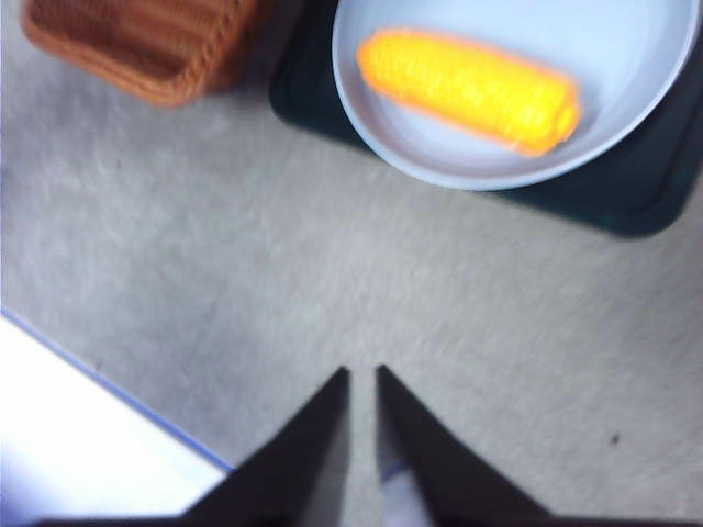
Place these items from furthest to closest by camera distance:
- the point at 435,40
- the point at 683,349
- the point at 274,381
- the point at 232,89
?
1. the point at 232,89
2. the point at 274,381
3. the point at 435,40
4. the point at 683,349

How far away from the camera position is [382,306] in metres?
0.308

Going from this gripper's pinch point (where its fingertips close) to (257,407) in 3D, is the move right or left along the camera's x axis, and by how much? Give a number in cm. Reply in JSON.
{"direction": "left", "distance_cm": 6.9}

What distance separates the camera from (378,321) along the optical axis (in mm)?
308

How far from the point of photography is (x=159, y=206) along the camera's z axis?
1.237 ft

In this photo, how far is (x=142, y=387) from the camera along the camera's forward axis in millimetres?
360

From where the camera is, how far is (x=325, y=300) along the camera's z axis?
0.322m

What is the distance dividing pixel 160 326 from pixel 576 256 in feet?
0.928

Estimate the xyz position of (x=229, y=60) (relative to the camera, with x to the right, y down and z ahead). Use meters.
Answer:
(-0.085, -0.130, 0.322)

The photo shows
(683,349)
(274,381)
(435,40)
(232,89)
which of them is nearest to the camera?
(683,349)

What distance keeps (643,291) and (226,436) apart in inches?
10.54

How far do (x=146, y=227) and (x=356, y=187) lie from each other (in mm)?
171

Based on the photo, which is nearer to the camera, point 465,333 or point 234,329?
point 465,333

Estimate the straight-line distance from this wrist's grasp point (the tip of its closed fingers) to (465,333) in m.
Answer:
0.177

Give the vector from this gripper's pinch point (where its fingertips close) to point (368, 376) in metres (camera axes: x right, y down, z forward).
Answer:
(0.004, 0.041, 0.182)

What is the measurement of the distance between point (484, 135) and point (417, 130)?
2.05 inches

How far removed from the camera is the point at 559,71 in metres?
0.286

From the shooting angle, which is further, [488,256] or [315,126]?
[315,126]

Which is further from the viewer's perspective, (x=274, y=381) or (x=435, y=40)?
(x=274, y=381)

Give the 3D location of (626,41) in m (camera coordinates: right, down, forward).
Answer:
(0.147, -0.122, 0.274)

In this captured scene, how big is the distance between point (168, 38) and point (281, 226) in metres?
0.183

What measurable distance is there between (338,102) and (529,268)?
0.544 ft

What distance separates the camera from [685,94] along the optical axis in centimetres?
26.5

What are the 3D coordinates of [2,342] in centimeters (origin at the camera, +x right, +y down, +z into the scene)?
(-29.8, 6.7, 41.4)

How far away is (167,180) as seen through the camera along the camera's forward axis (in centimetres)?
37.8

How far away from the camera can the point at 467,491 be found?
7.0 centimetres

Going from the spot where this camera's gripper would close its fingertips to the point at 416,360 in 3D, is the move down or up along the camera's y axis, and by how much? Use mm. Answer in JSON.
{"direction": "down", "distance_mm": 30}
